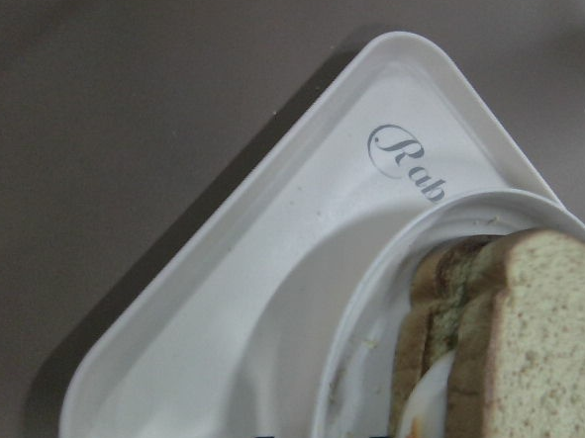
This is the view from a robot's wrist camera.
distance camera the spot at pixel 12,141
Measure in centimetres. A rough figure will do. 14 centimetres
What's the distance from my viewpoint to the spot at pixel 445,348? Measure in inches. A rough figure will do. 7 inches
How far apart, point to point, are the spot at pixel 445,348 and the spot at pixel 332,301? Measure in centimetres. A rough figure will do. 5 centimetres
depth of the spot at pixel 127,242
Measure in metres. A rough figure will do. 0.15 metres
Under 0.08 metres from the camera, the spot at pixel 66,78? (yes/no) No
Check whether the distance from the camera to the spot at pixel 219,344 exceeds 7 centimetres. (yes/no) Yes
